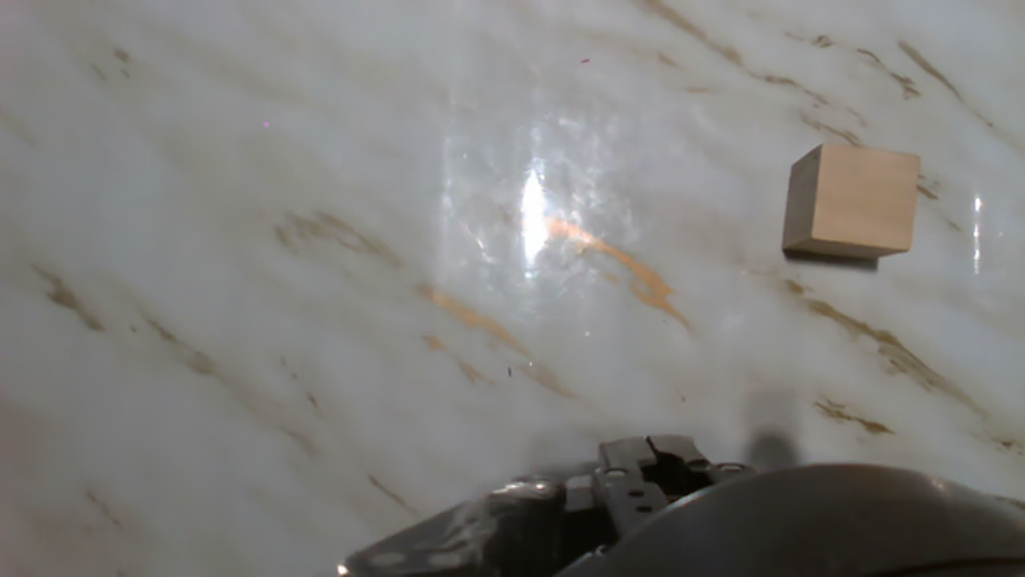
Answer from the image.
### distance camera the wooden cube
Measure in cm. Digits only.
36.7

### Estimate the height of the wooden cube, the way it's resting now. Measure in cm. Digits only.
4.9

